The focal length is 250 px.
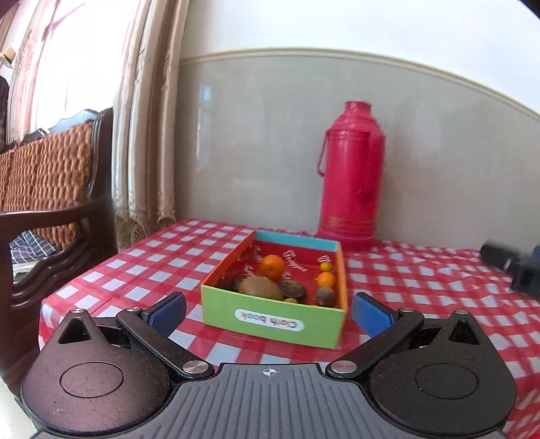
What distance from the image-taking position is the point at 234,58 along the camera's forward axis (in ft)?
2.117

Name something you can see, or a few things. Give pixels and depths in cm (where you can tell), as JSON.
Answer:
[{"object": "tall pink thermos", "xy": [349, 176], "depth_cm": 52.6}, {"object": "colourful box", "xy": [270, 317], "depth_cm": 26.5}, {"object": "wooden chair", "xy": [51, 203]}, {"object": "brown kiwi", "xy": [262, 287], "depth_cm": 31.6}]

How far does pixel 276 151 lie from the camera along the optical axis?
0.698m

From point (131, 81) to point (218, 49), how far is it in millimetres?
295

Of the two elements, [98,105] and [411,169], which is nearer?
[411,169]

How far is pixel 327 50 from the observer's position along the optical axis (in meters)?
0.582

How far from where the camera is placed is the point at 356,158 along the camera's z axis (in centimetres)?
50.8

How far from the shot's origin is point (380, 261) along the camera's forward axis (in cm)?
52.6

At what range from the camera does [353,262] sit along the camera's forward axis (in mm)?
517

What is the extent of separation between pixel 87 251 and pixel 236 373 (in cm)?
86.4

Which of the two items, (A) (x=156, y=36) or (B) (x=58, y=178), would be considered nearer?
(A) (x=156, y=36)

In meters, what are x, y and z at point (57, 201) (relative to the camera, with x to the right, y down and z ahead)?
(-0.789, -0.118, 0.687)

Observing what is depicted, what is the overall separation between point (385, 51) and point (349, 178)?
45.5 cm

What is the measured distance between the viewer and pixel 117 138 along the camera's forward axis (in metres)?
0.624

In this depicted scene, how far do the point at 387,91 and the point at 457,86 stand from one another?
25.6 cm

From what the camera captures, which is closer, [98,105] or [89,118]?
[89,118]

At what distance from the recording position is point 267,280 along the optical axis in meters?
0.331

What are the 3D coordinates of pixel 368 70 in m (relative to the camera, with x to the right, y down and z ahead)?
(0.287, -0.471, 0.574)
